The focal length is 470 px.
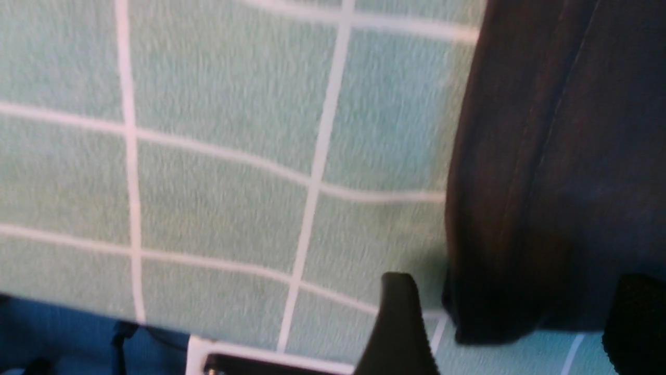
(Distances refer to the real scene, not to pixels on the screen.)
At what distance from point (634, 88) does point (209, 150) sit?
0.098 meters

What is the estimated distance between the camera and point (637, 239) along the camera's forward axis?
0.123m

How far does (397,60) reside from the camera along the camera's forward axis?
4.07 inches

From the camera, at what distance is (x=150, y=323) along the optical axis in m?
0.158

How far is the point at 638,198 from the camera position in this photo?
11.7cm

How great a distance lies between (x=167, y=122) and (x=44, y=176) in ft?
0.132

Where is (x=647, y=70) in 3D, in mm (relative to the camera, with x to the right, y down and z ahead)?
(66, -26, 100)

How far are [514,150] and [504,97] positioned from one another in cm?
1.4

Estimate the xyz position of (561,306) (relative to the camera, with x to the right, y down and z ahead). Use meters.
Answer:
(0.066, 0.033, 0.138)

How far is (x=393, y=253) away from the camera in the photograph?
0.135m

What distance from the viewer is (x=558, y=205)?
0.392 ft

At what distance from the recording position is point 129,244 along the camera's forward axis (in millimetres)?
138

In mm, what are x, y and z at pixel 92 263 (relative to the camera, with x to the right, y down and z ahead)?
(-73, 21, 143)

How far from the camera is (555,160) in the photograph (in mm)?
113

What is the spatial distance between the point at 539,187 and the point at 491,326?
0.158 feet

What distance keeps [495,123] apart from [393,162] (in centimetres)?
2.5

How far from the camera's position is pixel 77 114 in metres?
0.115

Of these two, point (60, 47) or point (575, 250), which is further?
point (575, 250)

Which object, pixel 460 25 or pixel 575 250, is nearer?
pixel 460 25

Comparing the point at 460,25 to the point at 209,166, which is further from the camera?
the point at 209,166

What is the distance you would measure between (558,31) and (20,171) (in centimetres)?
13.5
